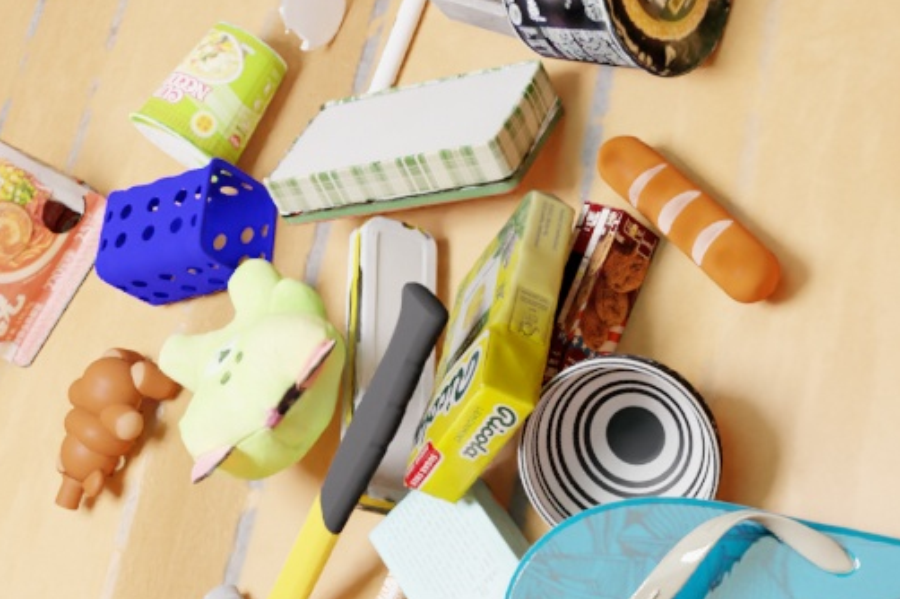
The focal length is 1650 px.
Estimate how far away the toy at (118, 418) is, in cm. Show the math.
Opposite edges: (156, 363), (56, 505)
Physical size ~ 13.5 cm
Size in pixels = sqrt((156 - 56)**2 + (505 - 363)**2) = 174 px
Distance = focal length * physical size / size in pixels = 1650 * 13.5 / 174 = 128.0 cm
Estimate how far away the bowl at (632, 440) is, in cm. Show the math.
Opposite edges: (517, 449), (722, 449)
Physical size ~ 12.4 cm
Size in pixels = 722 - 517 = 205 px
Distance = focal length * physical size / size in pixels = 1650 * 12.4 / 205 = 99.8 cm
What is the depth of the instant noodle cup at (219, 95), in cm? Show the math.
Opposite edges: (266, 43), (169, 156)
Physical size ~ 12.1 cm
Size in pixels = sqrt((266 - 169)**2 + (156 - 43)**2) = 149 px
Distance = focal length * physical size / size in pixels = 1650 * 12.1 / 149 = 134.0 cm
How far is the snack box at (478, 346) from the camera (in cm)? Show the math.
Opposite edges: (534, 191), (455, 501)
Physical size ~ 20.3 cm
Size in pixels = sqrt((534 - 455)**2 + (501 - 191)**2) = 320 px
Distance = focal length * physical size / size in pixels = 1650 * 20.3 / 320 = 104.7 cm
